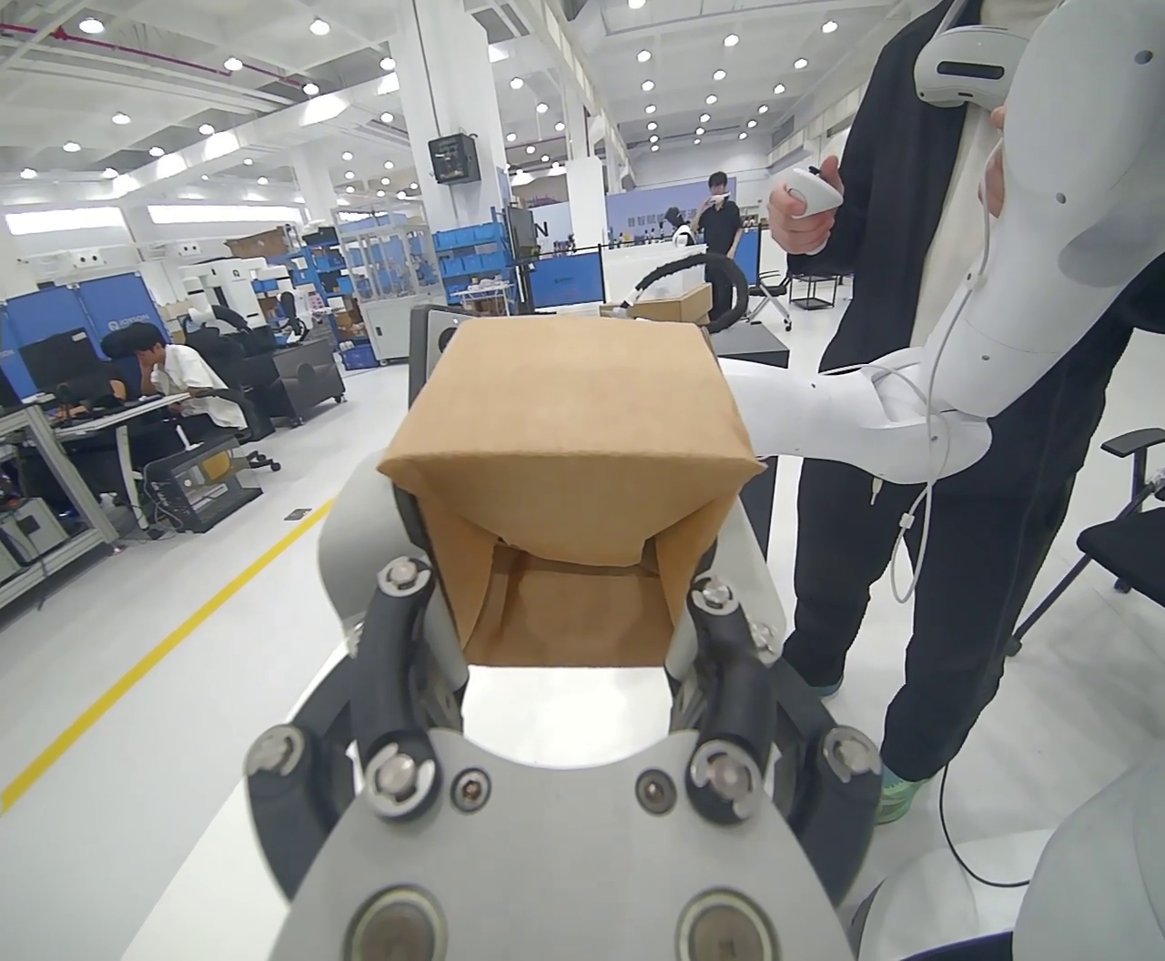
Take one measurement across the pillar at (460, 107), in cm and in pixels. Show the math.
Physical size ≈ 104.4 cm
Opposite edges: (405, 118), (496, 101)
Size in pixels = √((496 - 405)² + (118 - 101)²) = 93 px
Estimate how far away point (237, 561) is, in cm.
209.4
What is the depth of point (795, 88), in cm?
598.9
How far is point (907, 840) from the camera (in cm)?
86.5
